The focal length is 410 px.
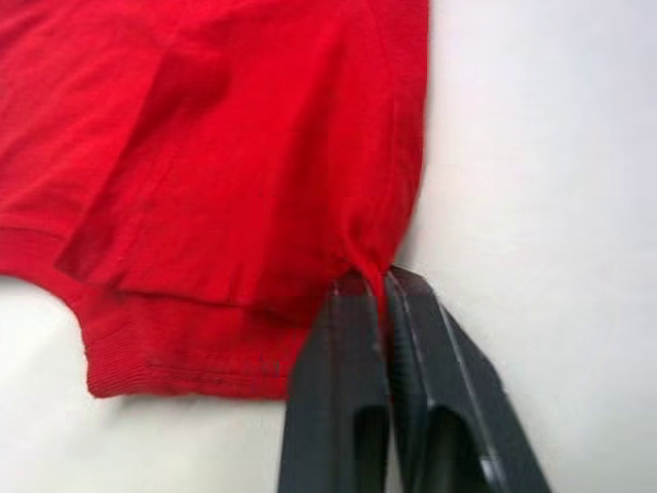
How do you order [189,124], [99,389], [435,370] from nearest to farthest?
[435,370] < [99,389] < [189,124]

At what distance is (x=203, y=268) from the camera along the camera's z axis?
0.357 feet

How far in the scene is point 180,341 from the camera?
9.9 cm

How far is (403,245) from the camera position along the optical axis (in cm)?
9.7

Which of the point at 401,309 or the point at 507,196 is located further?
the point at 507,196

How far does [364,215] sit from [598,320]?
0.179 ft

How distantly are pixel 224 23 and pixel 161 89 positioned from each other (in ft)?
0.114

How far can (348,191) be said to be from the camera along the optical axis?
3.98 inches

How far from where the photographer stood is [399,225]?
9.6 cm

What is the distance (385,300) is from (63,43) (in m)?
0.195

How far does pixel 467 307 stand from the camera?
0.307ft

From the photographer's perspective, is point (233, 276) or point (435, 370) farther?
point (233, 276)

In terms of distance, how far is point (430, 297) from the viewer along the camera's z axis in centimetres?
7.4

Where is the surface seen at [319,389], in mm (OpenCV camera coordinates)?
(-1, 22, 61)

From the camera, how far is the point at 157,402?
10.5 centimetres

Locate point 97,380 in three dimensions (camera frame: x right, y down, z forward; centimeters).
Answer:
(-5.8, 3.4, 10.0)

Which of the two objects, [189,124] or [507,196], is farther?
[189,124]

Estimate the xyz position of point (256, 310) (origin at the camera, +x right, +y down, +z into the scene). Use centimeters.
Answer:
(-1.7, 1.6, 9.7)

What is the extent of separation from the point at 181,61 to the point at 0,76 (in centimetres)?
10.4

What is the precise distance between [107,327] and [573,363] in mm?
113

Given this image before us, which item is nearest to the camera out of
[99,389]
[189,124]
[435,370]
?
[435,370]

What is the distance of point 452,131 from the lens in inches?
4.44

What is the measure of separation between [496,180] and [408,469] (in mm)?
72
